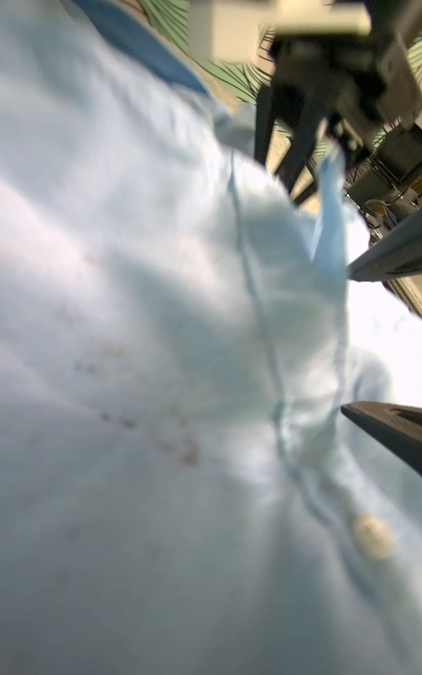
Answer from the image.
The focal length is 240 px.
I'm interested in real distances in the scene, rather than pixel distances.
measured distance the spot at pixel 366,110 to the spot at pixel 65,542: 10.3 in
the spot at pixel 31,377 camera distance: 2.3 in
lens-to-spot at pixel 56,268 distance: 2.5 in
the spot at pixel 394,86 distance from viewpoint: 5.8 in
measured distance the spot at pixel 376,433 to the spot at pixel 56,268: 3.9 in
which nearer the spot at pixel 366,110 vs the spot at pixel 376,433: the spot at pixel 376,433
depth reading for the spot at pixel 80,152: 3.0 in
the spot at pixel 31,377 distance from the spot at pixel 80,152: 2.9 in
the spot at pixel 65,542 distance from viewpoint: 2.1 in
